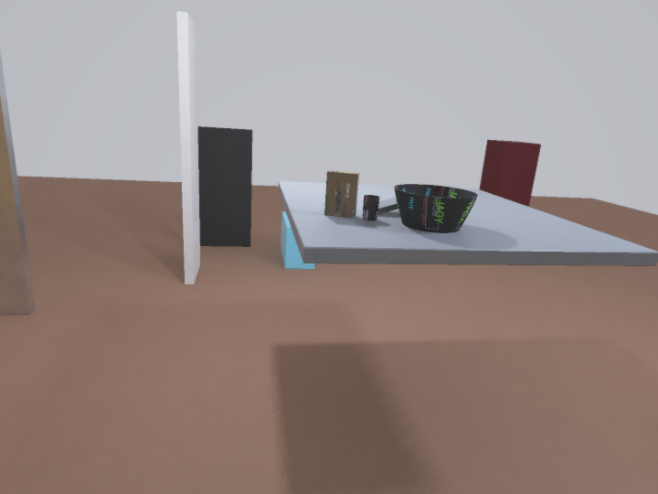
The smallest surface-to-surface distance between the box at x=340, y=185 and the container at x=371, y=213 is 1.6 cm.
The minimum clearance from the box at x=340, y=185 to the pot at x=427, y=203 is 8.0 cm.
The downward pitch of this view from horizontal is 16 degrees.
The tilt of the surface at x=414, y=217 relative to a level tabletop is 69 degrees.
